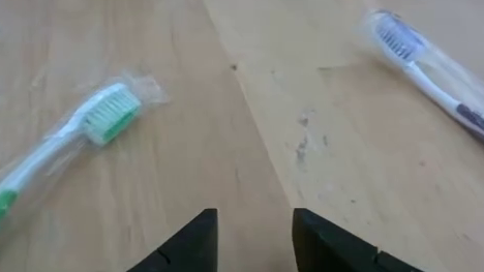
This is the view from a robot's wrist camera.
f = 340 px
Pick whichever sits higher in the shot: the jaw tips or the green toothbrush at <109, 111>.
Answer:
The green toothbrush at <109, 111> is higher in the shot.
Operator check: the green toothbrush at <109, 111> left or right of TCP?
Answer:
Left for the green toothbrush at <109, 111>.
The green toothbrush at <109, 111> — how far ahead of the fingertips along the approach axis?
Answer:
4.2 cm.
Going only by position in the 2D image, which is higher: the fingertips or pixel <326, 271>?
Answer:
The fingertips are higher in the 2D image.
